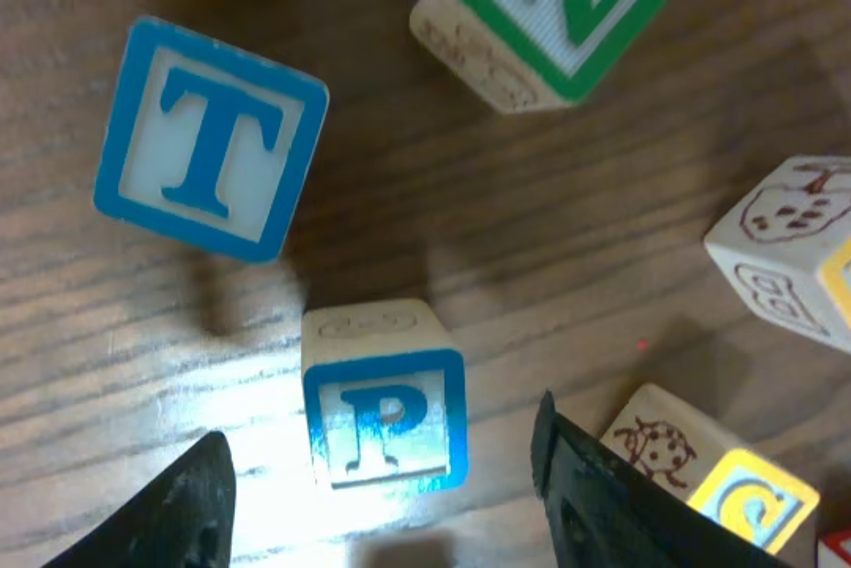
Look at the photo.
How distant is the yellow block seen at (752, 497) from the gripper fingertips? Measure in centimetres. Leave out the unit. 8.6
